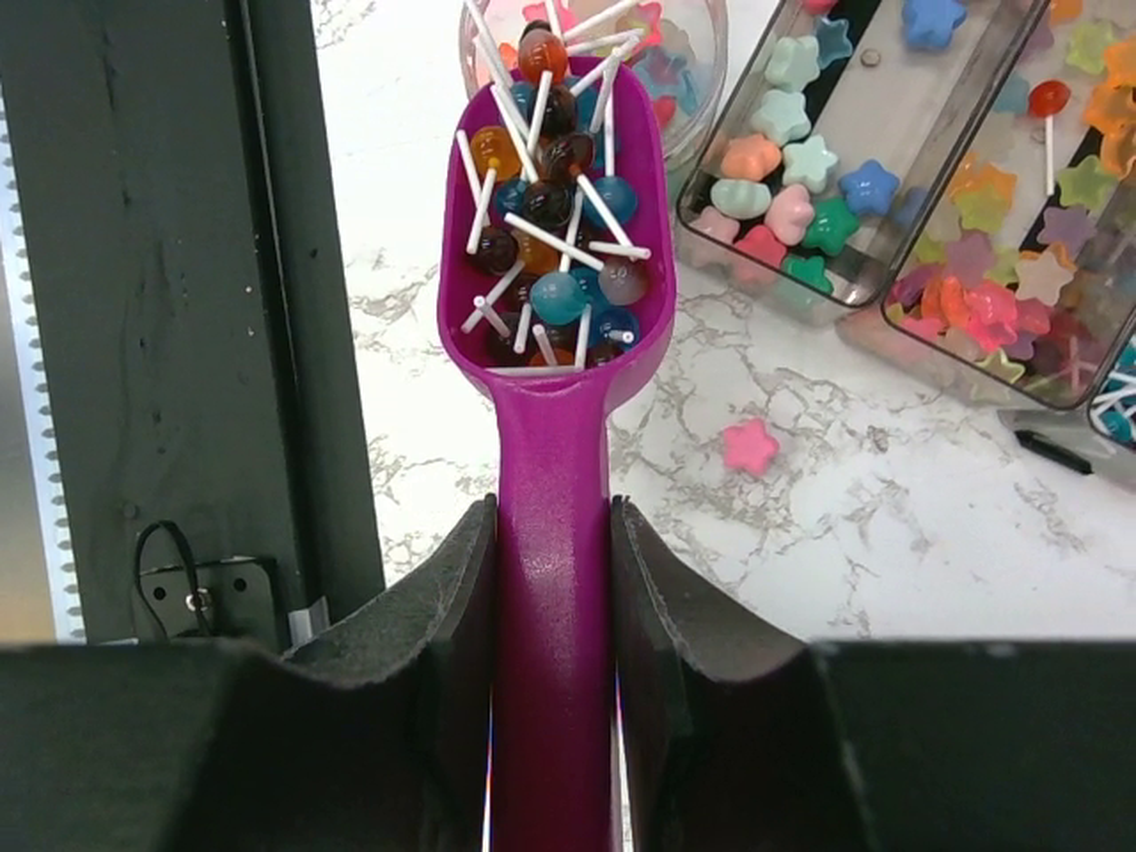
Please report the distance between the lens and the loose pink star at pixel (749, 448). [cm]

~29.4 centimetres

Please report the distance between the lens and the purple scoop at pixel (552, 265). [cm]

~18.9 centimetres

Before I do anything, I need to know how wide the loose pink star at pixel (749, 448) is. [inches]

~0.9 inches

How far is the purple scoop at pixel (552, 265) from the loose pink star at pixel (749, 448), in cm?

~14.3 centimetres

